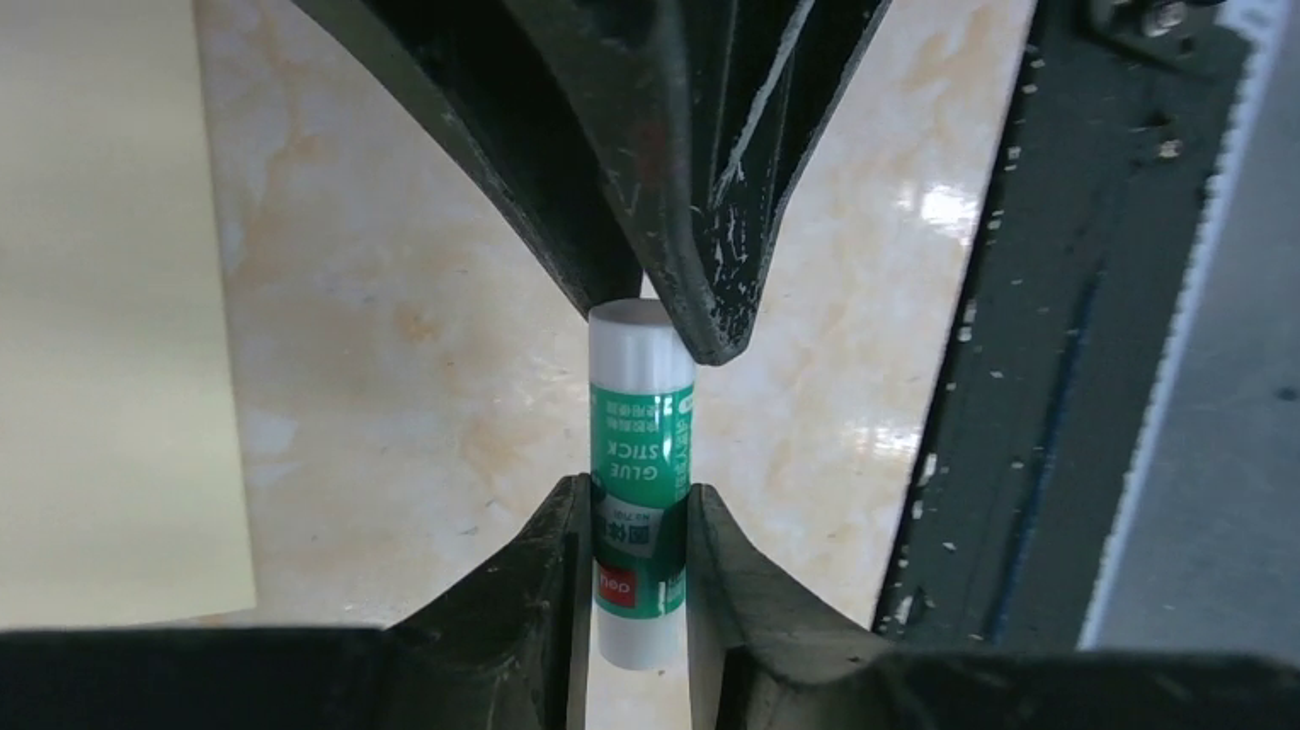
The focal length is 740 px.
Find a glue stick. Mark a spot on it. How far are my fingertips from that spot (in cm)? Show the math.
Where the fingertips would meet: at (636, 504), depth ≈ 14.9 cm
Glue stick: at (642, 366), depth ≈ 12.3 cm
Ahead = object depth - fingertip depth = 12.3 - 14.9 = -2.6 cm
Right of the fingertips ≈ 0.1 cm
Down from the fingertips ≈ -2.6 cm
Distance = sqrt(ahead^2 + right^2 + down^2) = sqrt((-2.6)^2 + 0.1^2 + (-2.6)^2) = 3.7 cm
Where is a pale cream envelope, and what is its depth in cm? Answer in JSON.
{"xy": [80, 531], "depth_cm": 21.2}
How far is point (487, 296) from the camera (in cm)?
24.0
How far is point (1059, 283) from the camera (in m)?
0.316
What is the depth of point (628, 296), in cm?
13.8
